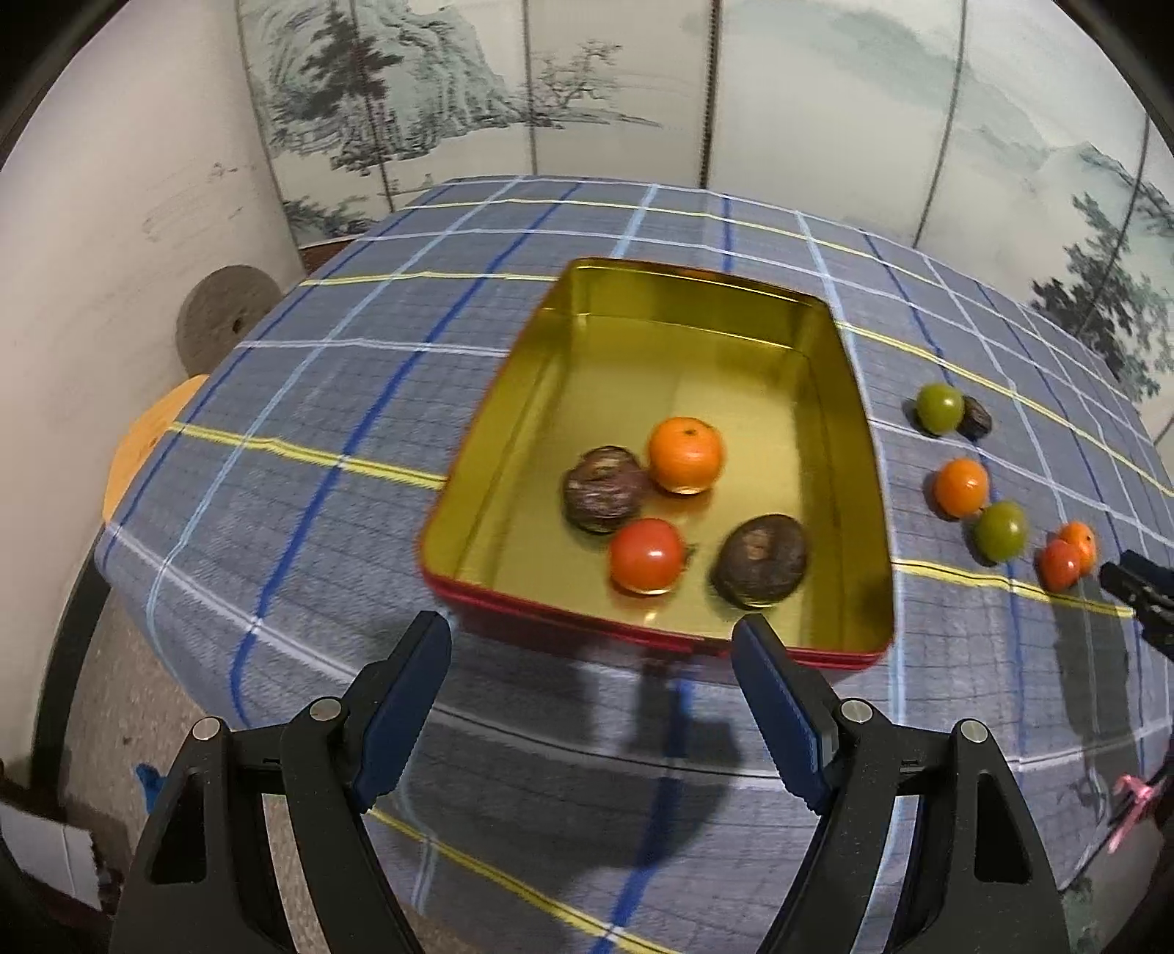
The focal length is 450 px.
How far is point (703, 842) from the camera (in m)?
0.127
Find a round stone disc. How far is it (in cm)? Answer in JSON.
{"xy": [221, 323], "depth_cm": 102.9}
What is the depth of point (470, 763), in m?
0.149
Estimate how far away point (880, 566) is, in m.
0.149
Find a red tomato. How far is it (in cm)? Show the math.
Location: (648, 556)
Edges: (648, 518), (648, 597)
Span in the image = 597 - 518 = 79 px
Physical span: about 3.2 cm
Depth = focal length * physical span / span in the image = 450 * 3.2 / 79 = 18.2 cm
